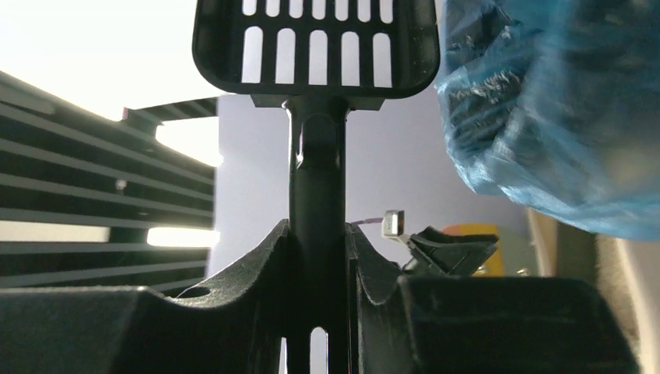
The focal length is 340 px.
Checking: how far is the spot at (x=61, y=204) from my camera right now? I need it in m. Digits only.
2.152
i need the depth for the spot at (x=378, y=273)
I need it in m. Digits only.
0.086
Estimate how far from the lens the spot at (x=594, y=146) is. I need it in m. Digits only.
0.068
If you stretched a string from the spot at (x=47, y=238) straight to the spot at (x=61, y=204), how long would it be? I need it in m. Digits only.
0.224
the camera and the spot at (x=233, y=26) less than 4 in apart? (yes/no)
No
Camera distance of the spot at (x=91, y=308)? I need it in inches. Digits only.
1.3
